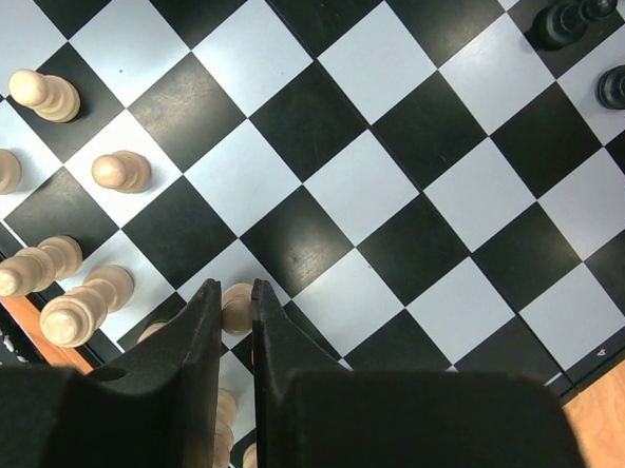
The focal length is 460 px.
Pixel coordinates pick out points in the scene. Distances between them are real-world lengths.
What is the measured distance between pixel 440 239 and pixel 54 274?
5.51 inches

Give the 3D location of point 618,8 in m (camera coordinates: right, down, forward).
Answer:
(0.109, -0.082, 0.177)

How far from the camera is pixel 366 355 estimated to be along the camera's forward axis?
0.183 m

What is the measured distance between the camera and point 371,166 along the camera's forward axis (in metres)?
0.173

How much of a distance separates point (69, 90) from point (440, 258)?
0.492 feet

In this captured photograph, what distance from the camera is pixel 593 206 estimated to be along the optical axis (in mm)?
187

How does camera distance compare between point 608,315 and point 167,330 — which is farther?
point 608,315

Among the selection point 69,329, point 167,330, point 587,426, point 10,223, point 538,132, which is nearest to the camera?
point 167,330

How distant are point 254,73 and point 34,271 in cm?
10.1

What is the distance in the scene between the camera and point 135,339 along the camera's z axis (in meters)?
0.170

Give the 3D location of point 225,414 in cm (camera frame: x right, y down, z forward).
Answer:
(-3.4, 7.0, 17.2)

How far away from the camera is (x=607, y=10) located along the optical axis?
0.154m

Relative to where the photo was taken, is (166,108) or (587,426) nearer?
(166,108)

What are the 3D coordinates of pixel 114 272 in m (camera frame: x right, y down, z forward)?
(-0.072, 0.014, 0.157)

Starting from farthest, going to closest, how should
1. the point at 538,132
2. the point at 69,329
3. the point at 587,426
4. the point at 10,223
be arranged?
1. the point at 587,426
2. the point at 538,132
3. the point at 10,223
4. the point at 69,329

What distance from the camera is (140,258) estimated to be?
166 millimetres

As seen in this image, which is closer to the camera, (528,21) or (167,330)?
(167,330)

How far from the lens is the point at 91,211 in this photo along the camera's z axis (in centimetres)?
16.1

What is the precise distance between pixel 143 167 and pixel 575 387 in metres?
0.193

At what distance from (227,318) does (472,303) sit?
98 millimetres

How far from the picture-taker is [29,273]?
0.419 feet

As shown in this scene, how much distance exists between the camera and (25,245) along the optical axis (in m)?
0.159

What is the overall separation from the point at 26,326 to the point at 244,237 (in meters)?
0.102
